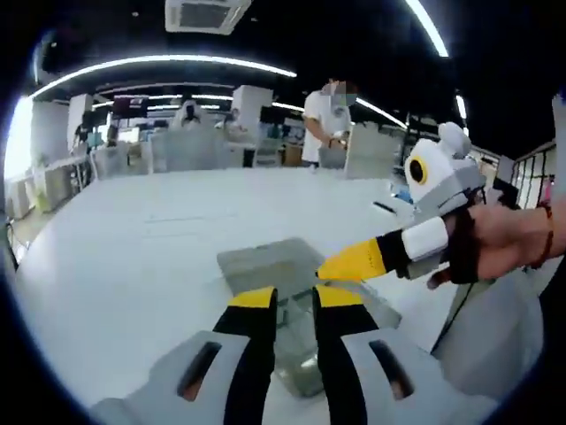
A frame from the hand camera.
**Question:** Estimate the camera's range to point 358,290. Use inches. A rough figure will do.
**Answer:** 10 inches.

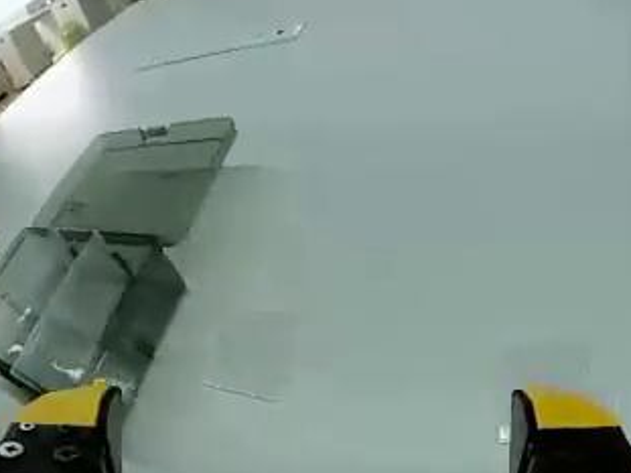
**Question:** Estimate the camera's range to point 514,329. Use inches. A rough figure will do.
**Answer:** 8 inches.

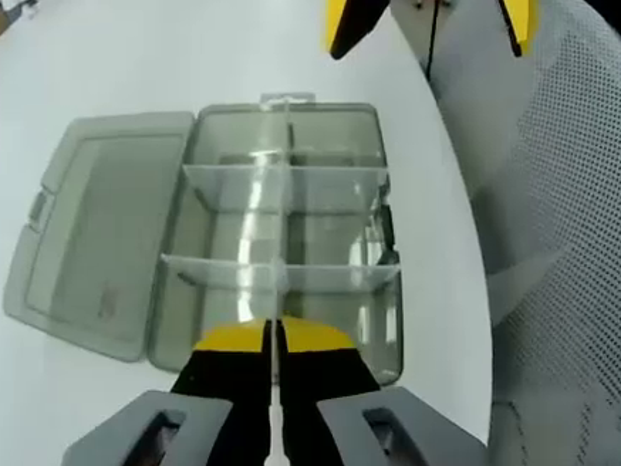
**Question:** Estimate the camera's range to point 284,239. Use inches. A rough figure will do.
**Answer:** 8 inches.

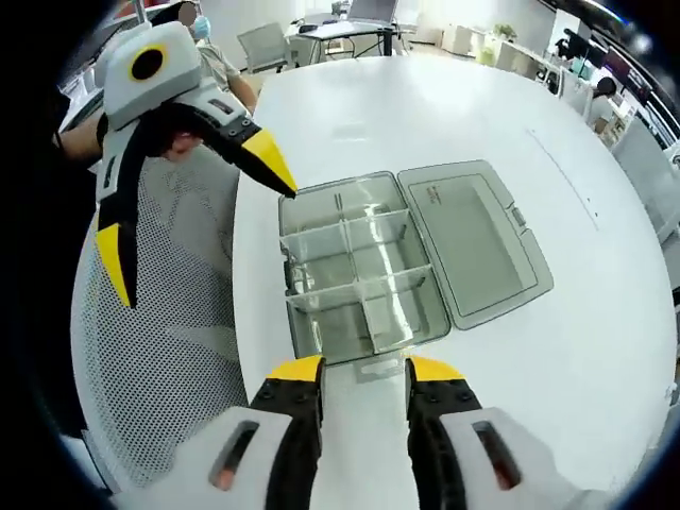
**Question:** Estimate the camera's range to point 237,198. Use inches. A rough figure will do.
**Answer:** 11 inches.

